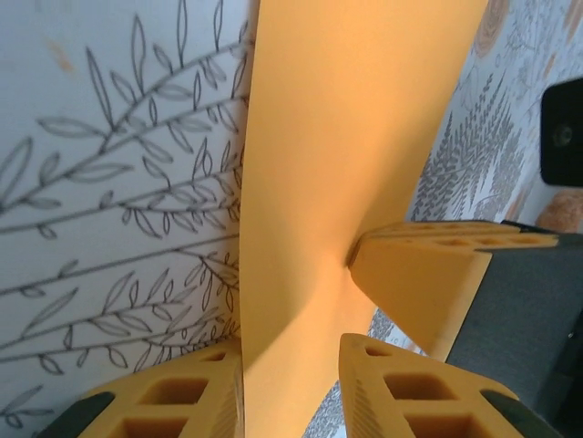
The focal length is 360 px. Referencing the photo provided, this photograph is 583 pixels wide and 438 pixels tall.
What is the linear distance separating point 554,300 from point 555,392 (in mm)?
33

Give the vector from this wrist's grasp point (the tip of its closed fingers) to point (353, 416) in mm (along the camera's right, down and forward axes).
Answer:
(12, 8, -17)

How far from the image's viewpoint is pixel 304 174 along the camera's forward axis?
87 millimetres

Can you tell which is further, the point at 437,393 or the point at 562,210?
the point at 562,210

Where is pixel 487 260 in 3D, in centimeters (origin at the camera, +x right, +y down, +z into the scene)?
(5.4, 1.1, 9.6)

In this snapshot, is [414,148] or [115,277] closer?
[115,277]

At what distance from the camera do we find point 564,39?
275 millimetres

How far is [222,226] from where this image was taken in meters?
0.075

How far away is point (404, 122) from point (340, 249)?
47mm

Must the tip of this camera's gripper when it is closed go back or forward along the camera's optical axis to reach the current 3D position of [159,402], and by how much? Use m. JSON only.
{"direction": "back", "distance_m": 0.023}

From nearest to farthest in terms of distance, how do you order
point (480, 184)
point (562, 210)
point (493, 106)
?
1. point (493, 106)
2. point (480, 184)
3. point (562, 210)

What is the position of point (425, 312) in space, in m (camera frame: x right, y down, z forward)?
(0.040, 0.027, 0.103)

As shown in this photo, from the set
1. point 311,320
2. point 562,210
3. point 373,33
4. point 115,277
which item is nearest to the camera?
point 115,277

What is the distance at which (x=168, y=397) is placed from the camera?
7.2 centimetres

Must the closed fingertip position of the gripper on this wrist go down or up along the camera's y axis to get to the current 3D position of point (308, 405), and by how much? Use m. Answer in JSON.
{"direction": "down", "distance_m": 0.041}

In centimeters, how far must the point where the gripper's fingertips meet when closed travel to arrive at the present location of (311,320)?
2.5

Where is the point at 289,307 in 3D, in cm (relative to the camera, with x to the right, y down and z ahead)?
(0.0, 2.5, 10.3)

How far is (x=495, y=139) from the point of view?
0.749ft

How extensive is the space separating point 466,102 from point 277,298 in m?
0.129

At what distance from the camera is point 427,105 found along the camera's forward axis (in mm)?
126

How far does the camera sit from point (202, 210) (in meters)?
0.069

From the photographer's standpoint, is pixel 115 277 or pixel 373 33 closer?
pixel 115 277

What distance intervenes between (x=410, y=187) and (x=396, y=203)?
11 mm

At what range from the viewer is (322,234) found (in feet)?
0.339

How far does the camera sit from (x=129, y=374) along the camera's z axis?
71 millimetres

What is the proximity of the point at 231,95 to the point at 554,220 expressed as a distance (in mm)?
510

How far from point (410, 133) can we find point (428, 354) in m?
0.072
